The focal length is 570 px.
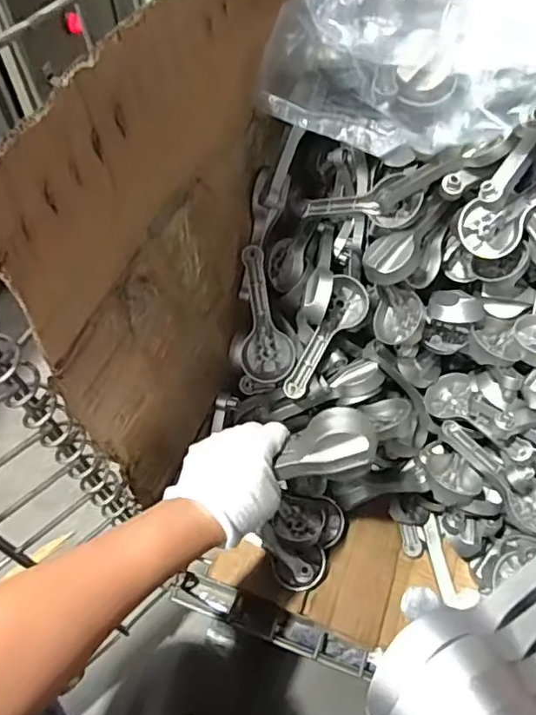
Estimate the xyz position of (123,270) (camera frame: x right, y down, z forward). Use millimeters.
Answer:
(-101, -63, 415)

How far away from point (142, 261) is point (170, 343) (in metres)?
0.093

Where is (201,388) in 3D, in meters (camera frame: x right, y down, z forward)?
(-0.065, 0.031, 0.584)

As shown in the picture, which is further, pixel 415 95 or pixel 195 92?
pixel 415 95

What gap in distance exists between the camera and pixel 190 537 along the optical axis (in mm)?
405

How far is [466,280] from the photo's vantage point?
599 mm

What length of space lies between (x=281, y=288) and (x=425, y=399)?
7.84 inches

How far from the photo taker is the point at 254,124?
0.527 metres

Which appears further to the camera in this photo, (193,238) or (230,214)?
(230,214)

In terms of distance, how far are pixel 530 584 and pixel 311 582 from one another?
0.399m

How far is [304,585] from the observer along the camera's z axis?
61.5 cm

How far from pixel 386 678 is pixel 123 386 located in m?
0.292

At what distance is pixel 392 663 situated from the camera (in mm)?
230

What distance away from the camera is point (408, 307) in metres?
0.562

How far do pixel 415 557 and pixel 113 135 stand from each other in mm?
533

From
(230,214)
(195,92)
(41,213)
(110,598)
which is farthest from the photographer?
(230,214)

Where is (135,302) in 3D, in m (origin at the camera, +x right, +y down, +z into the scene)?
(-0.097, -0.041, 0.433)

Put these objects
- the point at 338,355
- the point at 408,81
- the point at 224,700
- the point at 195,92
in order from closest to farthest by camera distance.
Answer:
the point at 195,92
the point at 408,81
the point at 338,355
the point at 224,700

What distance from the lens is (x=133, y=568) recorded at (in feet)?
1.216

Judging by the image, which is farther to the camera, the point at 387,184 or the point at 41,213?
the point at 387,184

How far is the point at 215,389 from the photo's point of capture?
606 millimetres

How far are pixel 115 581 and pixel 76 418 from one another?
0.113 m

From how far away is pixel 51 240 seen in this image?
1.077ft
